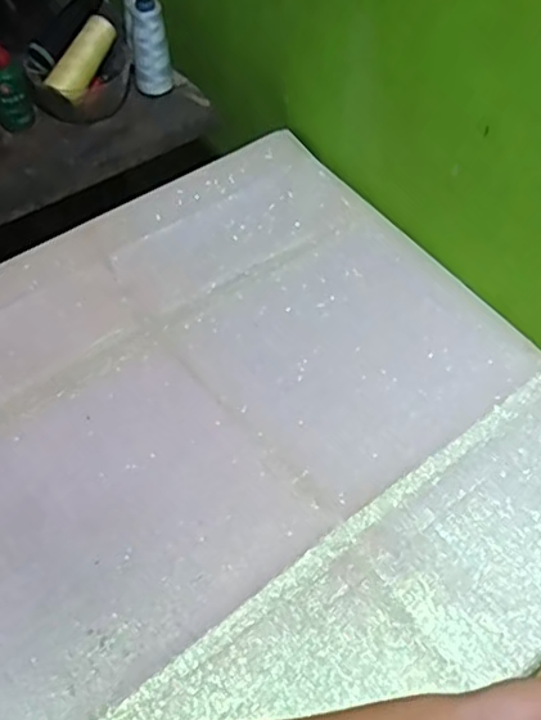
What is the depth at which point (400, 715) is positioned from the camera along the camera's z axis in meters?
0.385

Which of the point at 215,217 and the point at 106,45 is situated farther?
the point at 106,45

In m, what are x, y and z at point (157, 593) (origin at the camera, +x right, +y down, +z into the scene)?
(-0.089, 0.183, 0.578)

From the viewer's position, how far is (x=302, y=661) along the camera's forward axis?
0.549 metres

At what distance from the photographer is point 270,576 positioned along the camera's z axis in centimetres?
58.8

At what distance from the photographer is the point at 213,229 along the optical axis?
796 millimetres

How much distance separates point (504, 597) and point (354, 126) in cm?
52.1

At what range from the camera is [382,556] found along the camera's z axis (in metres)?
0.598

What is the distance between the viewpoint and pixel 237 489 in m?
0.636

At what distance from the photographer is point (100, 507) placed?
2.042 feet

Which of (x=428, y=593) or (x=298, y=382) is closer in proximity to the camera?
(x=428, y=593)

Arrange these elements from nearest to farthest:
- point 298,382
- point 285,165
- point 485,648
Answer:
1. point 485,648
2. point 298,382
3. point 285,165

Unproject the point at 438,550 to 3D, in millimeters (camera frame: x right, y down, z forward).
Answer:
(138, 156, 601)

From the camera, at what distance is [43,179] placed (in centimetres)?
87.1

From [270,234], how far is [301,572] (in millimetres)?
376

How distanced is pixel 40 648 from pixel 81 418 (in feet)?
0.666

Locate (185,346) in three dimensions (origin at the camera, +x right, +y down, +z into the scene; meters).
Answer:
(-0.083, -0.013, 0.721)

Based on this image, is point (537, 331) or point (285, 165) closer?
point (537, 331)

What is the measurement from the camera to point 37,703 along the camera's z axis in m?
0.527

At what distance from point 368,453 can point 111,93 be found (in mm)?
563

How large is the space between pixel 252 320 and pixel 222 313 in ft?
0.104

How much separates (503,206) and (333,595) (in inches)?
15.16

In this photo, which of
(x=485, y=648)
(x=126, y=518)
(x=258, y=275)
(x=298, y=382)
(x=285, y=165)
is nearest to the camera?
(x=485, y=648)
